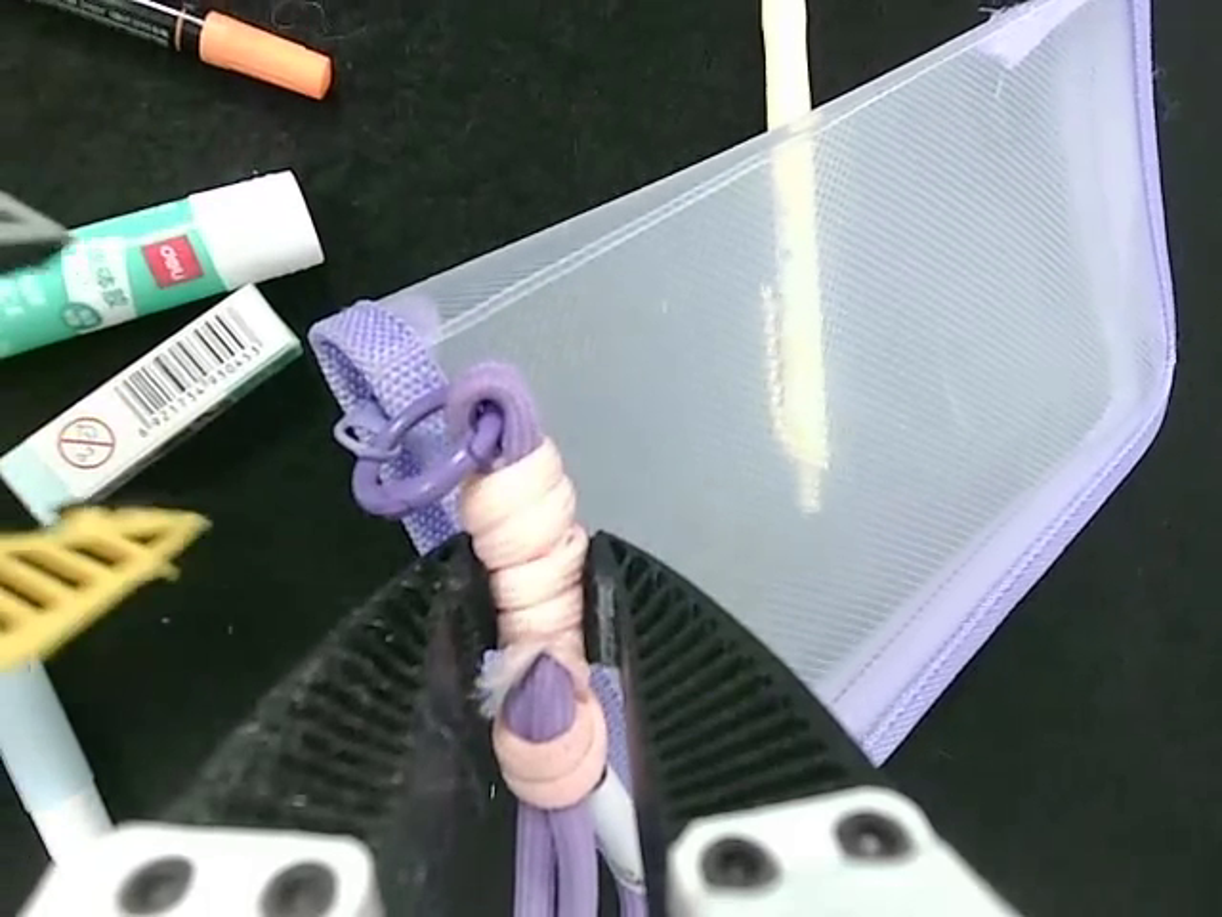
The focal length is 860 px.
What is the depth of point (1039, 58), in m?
0.249
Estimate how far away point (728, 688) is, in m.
0.096
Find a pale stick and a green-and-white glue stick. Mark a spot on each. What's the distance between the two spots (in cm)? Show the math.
Pale stick: at (783, 79), depth ≈ 22.7 cm
Green-and-white glue stick: at (151, 268), depth ≈ 17.1 cm
Offset in the image plane ≈ 14.9 cm
Depth offset = 22.7 − 17.1 = 5.6 cm
Total distance = √(offset in the image plane² + depth offset²) = √(14.9² + 5.6²) = 15.9 cm
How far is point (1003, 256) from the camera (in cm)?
24.5
